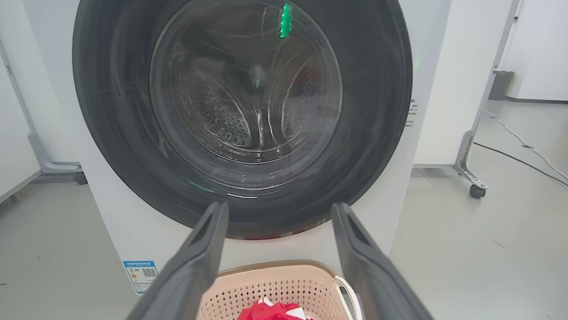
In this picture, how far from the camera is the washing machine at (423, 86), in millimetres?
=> 397 millimetres
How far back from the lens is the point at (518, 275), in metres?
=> 0.635 metres
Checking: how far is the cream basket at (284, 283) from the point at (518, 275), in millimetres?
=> 622 millimetres
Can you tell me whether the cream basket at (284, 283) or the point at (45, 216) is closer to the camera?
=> the cream basket at (284, 283)
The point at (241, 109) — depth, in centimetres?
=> 46.0 centimetres
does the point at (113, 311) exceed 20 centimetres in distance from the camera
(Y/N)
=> Y
